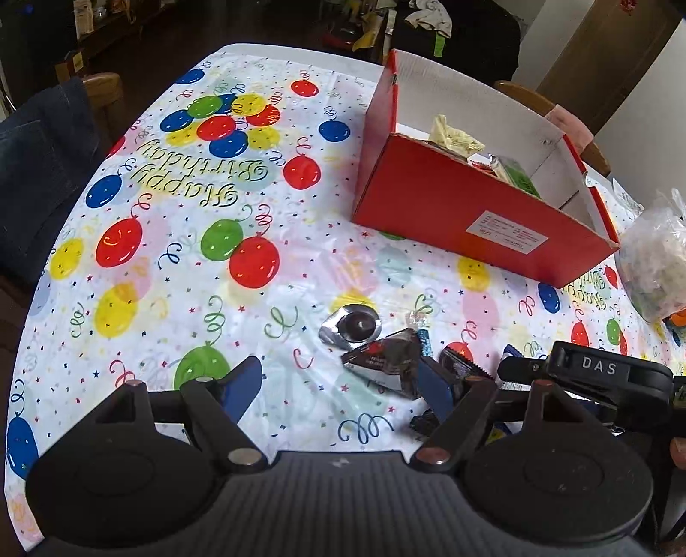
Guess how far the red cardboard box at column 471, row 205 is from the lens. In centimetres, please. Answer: ~24.7 cm
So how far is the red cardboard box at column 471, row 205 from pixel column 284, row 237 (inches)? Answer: ~6.4 in
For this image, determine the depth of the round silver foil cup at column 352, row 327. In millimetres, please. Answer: ~246 mm
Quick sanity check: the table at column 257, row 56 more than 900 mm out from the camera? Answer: no
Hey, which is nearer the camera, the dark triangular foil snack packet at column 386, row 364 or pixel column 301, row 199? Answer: the dark triangular foil snack packet at column 386, row 364
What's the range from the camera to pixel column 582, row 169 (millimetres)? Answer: ~308 mm
